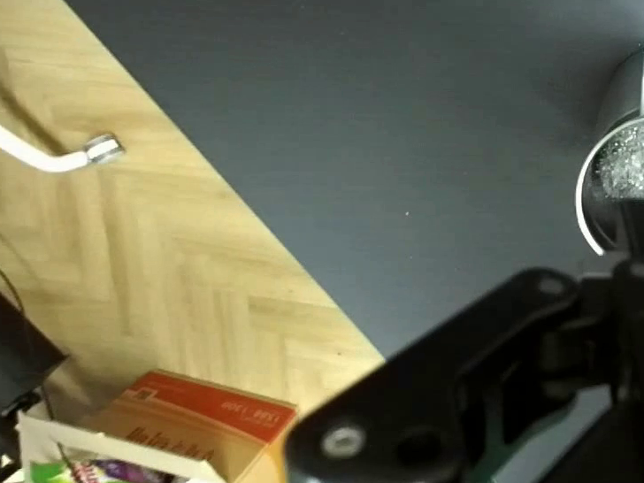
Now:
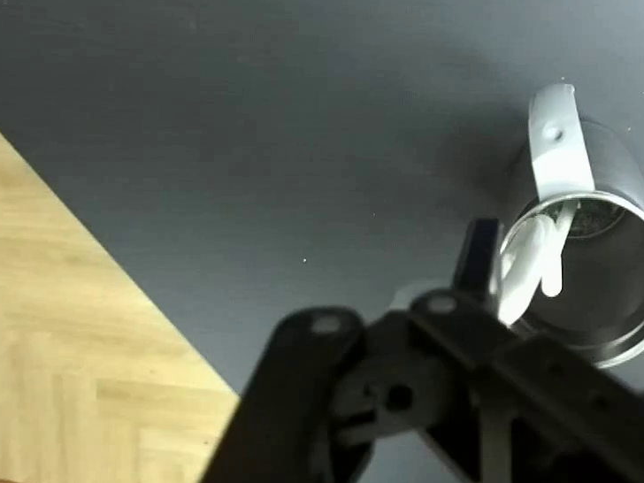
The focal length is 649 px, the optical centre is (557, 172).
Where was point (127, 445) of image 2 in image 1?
[276, 352]
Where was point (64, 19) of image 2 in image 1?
[197, 3]
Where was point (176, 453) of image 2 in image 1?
[315, 361]
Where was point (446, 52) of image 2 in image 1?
[527, 22]
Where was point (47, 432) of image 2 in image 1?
[212, 338]
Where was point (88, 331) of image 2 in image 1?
[238, 255]
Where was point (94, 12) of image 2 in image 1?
out of view
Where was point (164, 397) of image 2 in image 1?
[303, 313]
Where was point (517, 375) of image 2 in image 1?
on the gripper
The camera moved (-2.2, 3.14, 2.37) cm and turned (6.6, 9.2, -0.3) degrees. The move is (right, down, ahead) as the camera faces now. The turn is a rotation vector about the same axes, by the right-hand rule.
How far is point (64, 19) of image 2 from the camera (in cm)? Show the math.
Match in image 1: (197, 3)
Lens distortion: small
Corrected for the turn = (197, 3) rotated by (-6.6, -9.2, 0.3) degrees = (58, 65)
Parallax in y = 65 - 19 = 46 px
Pixels from centre = 65 - 172 = -107 px
Depth = (focal length × move down - pixels from centre × move ahead) / parallax = (649 × 3.14 - (-107) × 2.37) / 46 = (2037.86 - (-253.59)) / 46 = 2291.45 / 46 = 49.8 cm
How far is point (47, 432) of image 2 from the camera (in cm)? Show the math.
Match in image 1: (212, 338)
Lens distortion: small
Corrected for the turn = (212, 338) rotated by (-6.6, -9.2, 0.3) degrees = (45, 442)
Parallax in y = 442 - 432 = 10 px
Pixels from centre = 442 - 172 = 270 px
Depth = (focal length × move down - pixels from centre × move ahead) / parallax = (649 × 3.14 - 270 × 2.37) / 10 = (2037.86 - 639.9) / 10 = 1397.96 / 10 = 139.8 cm
